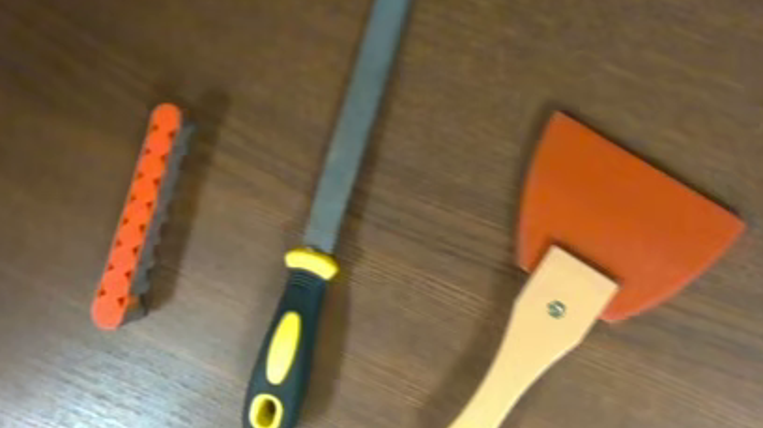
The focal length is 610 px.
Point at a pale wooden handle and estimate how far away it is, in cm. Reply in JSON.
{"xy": [569, 292], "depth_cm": 27.5}
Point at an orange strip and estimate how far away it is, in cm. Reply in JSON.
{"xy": [115, 298], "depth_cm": 31.7}
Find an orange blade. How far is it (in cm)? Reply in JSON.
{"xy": [606, 208], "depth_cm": 27.7}
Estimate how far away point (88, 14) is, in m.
0.34
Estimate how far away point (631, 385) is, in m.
0.29
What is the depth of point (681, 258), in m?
0.27
